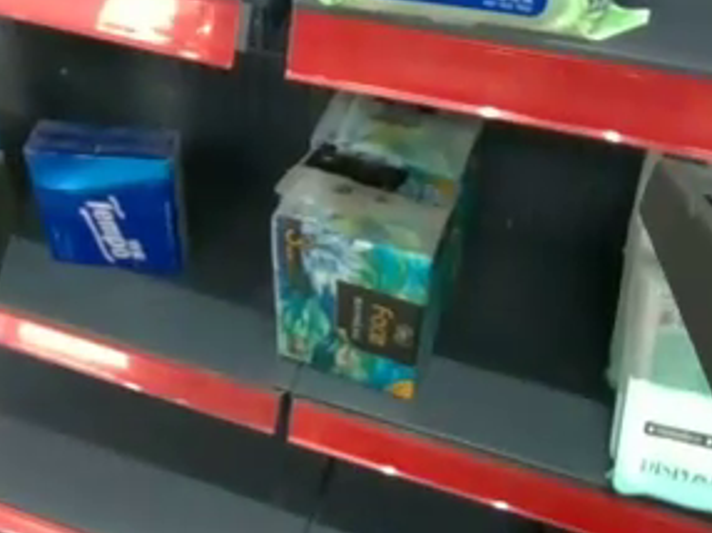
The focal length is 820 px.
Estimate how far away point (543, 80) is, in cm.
44.6
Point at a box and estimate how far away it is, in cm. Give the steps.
Position in the image: (105, 170)
Opposite edges: (37, 191), (183, 204)
Size in the image = √((183 - 37)² + (204 - 191)²) = 147 px
Actual size ≈ 15.5 cm
Depth = focal length · actual size / size in the image = 820 · 15.5 / 147 = 86.5 cm
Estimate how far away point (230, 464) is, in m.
1.138
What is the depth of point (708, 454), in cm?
65.8
